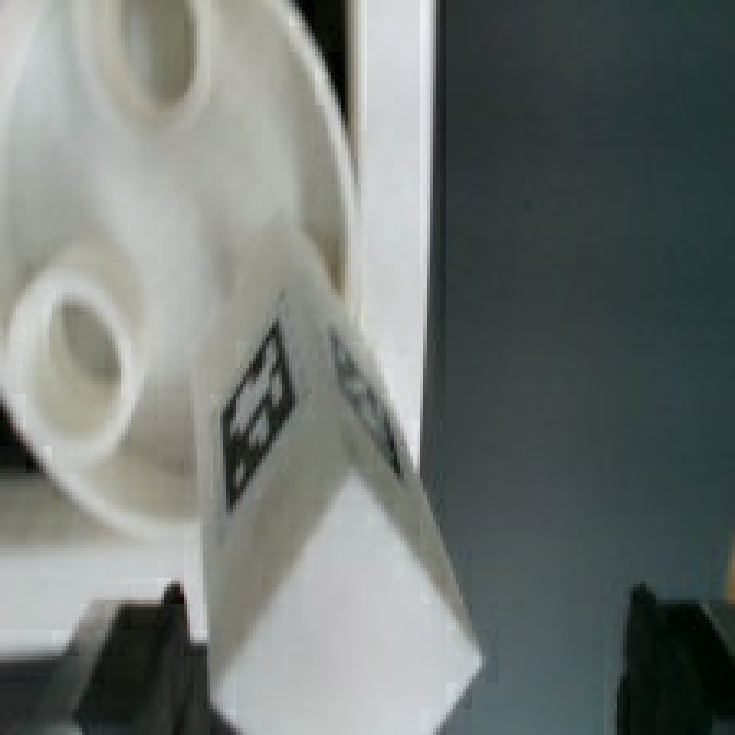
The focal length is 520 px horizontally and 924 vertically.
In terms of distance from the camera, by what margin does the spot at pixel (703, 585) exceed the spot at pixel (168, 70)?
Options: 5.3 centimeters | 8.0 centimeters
8.0 centimeters
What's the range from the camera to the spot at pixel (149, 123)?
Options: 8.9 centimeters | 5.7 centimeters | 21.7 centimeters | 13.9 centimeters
13.9 centimeters
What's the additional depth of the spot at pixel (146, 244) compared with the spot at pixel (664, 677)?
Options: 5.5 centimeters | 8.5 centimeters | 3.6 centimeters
8.5 centimeters
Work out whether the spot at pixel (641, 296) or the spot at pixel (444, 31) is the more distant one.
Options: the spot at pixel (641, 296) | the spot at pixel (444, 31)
the spot at pixel (641, 296)
